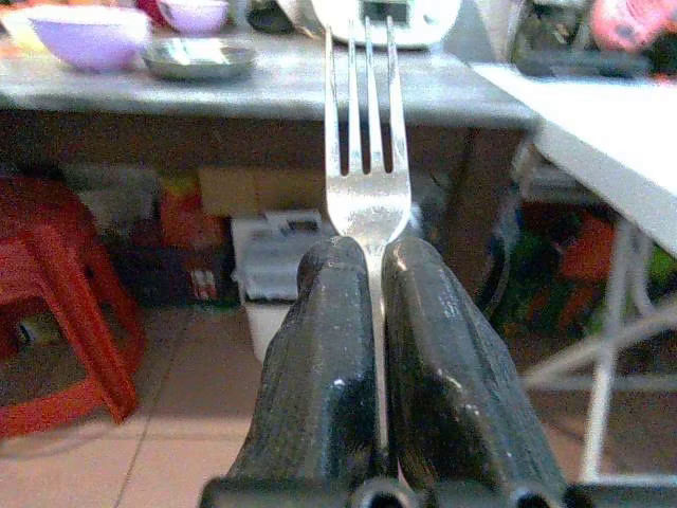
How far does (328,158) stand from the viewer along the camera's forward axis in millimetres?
127

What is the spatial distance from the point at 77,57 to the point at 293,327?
612 millimetres

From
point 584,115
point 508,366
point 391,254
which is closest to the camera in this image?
point 508,366

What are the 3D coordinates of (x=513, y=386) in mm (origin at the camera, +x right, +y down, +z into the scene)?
(25, 20, 60)

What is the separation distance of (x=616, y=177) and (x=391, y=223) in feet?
1.188

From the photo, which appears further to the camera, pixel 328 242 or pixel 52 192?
pixel 52 192

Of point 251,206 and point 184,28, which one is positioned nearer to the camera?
point 184,28

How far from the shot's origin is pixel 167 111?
0.479 m

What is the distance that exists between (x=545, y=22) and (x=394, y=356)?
100.3 cm

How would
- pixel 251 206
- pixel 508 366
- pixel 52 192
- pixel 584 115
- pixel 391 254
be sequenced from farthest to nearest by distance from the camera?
1. pixel 251 206
2. pixel 52 192
3. pixel 584 115
4. pixel 391 254
5. pixel 508 366

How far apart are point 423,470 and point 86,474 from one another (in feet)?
3.286

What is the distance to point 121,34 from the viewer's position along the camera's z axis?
0.527 meters

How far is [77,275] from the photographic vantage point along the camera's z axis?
762mm

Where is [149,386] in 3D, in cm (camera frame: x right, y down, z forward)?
(-43.6, 32.0, 99.1)

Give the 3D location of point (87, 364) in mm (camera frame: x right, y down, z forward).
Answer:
(-479, 222, 818)

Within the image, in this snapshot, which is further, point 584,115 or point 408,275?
point 584,115

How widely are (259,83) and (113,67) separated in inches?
7.67

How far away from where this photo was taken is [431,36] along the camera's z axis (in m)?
0.780

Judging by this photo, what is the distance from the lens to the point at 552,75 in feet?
2.247

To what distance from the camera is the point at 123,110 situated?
0.497m

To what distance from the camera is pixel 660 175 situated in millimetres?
340

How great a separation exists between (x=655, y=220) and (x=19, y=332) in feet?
4.209

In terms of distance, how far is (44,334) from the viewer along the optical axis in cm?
108.5
